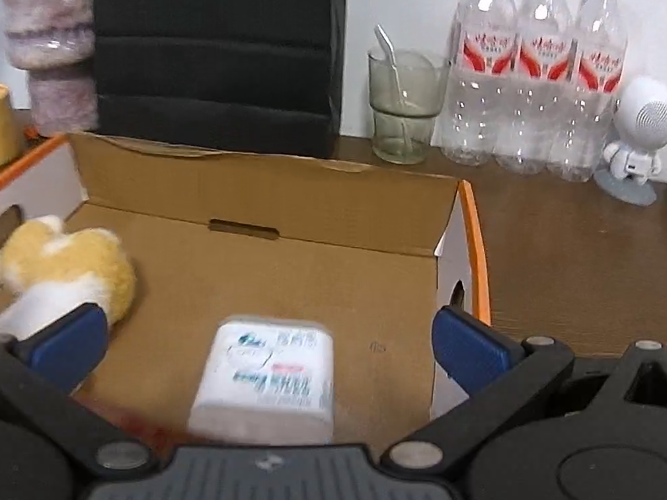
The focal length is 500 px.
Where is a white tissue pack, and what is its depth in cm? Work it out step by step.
Position in the image: (267, 371)
Edges: (201, 376), (333, 386)
Apparent size = sqrt((333 - 201)^2 + (386 - 376)^2) = 132 px
Real size ≈ 6.2 cm
Depth = focal length * real size / apparent size = 500 * 6.2 / 132 = 23.5 cm
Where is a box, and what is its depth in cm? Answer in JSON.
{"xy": [337, 277], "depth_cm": 35.4}
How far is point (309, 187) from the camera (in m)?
0.37
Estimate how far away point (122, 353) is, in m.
0.29
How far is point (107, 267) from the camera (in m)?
0.28
